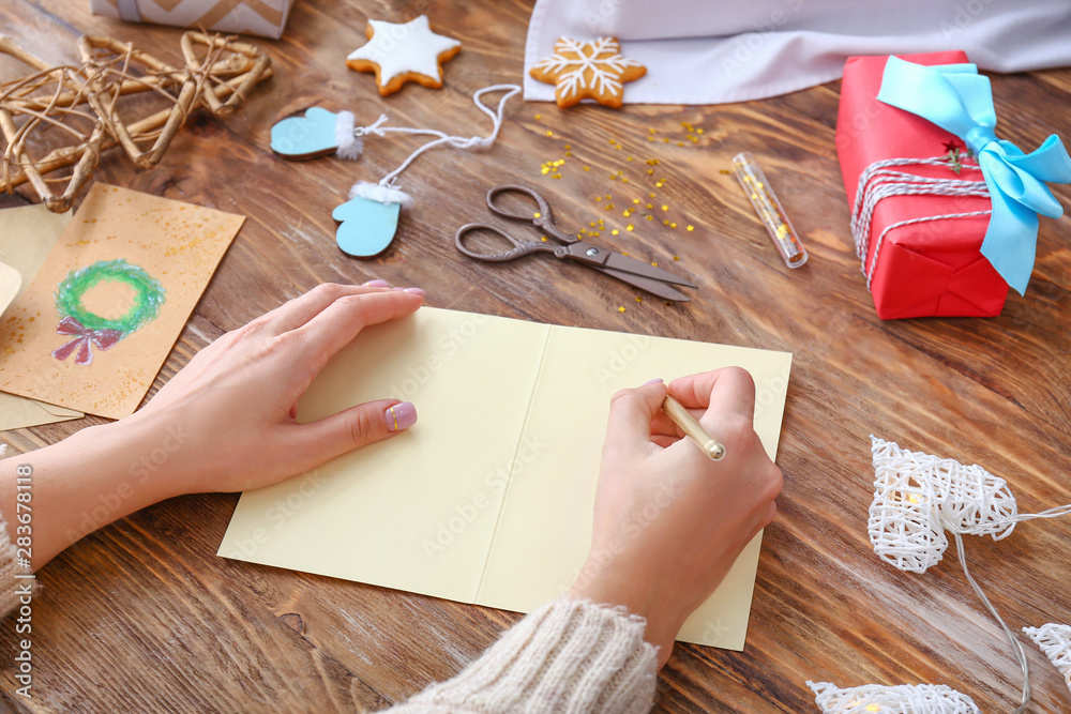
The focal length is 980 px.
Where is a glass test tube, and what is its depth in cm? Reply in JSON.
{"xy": [769, 209], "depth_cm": 58.7}
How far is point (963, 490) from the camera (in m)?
0.475
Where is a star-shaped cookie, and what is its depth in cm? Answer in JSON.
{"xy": [588, 71], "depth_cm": 63.8}
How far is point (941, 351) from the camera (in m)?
0.541
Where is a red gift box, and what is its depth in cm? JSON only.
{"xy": [926, 242], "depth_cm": 52.0}
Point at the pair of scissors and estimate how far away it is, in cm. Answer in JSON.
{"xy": [570, 247], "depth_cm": 57.2}
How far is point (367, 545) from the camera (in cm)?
48.9
